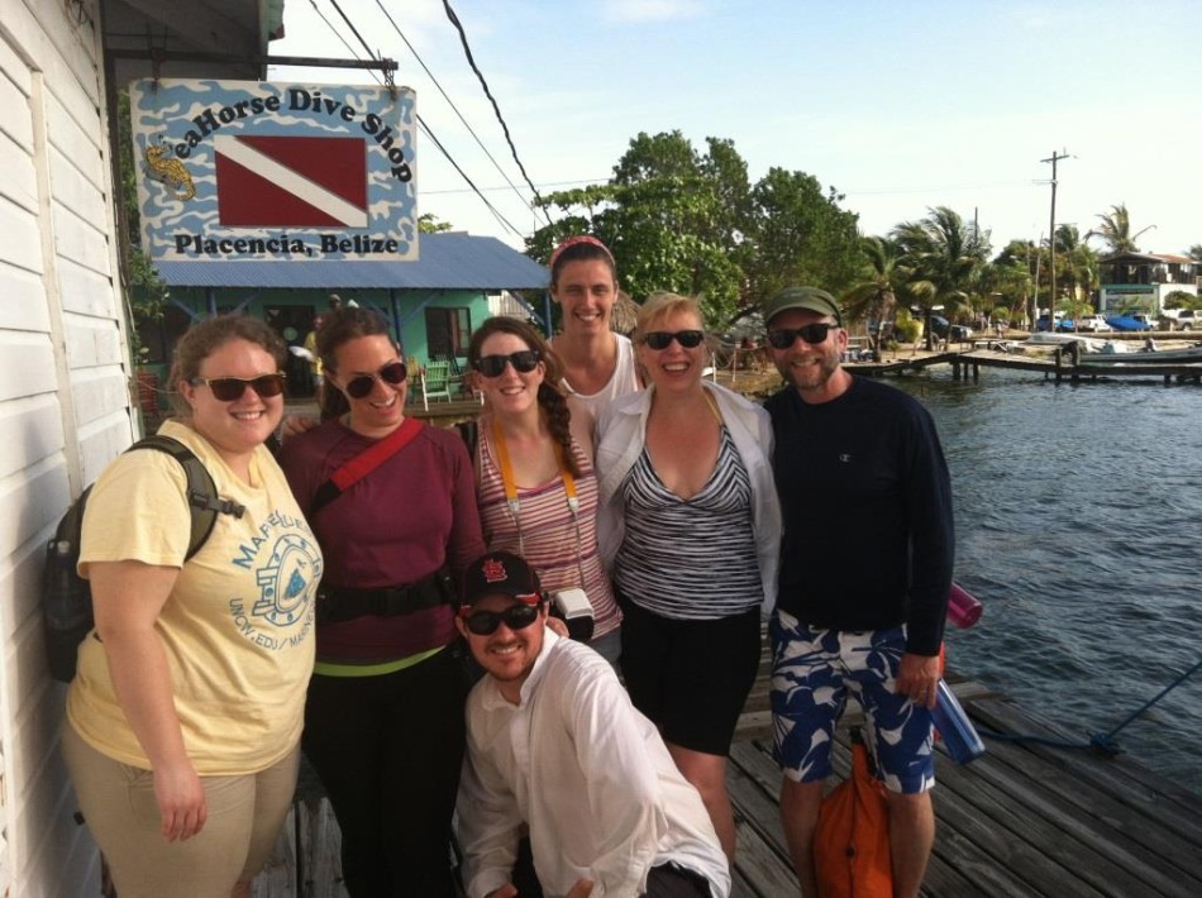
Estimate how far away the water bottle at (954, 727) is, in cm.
297.5
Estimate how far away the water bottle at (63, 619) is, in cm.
200.2
